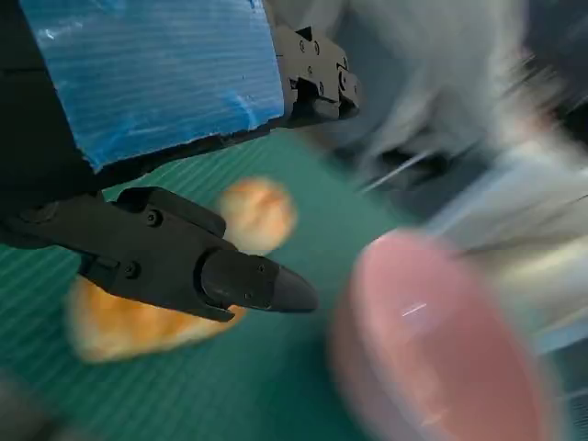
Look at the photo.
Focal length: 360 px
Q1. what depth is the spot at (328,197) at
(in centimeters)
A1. It's about 45 centimeters away.

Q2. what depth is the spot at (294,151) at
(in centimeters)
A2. It's about 48 centimeters away.

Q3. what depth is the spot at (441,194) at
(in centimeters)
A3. It's about 149 centimeters away.

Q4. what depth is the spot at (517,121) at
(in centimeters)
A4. It's about 115 centimeters away.

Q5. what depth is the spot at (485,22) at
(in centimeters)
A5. It's about 92 centimeters away.

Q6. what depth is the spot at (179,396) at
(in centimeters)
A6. It's about 23 centimeters away.

